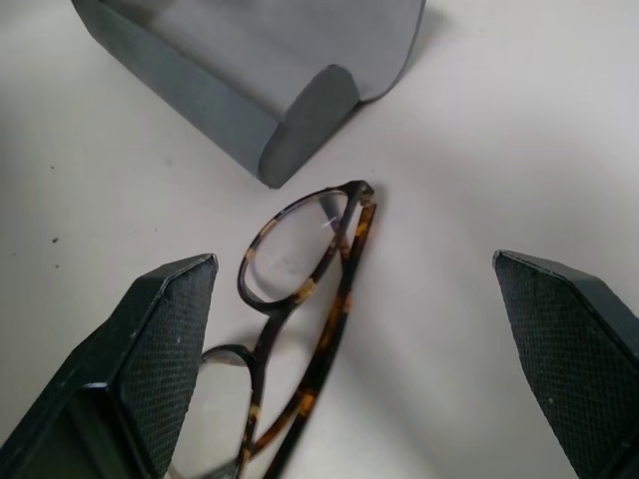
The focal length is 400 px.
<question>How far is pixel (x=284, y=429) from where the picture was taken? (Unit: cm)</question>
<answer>13 cm or so.</answer>
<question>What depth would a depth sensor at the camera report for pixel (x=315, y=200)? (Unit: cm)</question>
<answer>Estimated at 17 cm.</answer>
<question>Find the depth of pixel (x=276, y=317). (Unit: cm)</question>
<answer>Somewhere near 15 cm.</answer>
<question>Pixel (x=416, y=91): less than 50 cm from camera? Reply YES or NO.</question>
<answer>YES.</answer>
